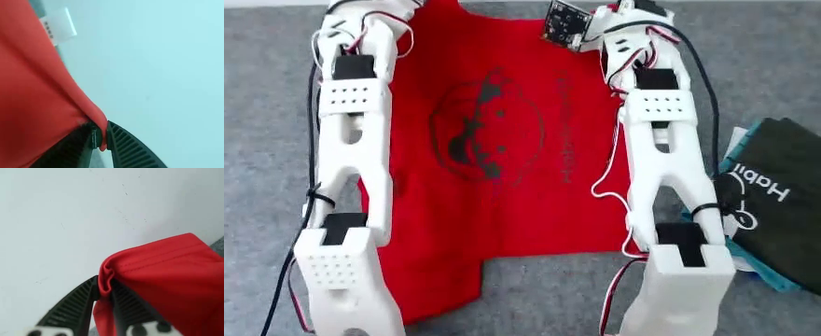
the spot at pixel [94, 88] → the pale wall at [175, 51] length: 12.1 centimetres
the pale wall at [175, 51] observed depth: 24.5 centimetres
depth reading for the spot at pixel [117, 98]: 26.2 centimetres
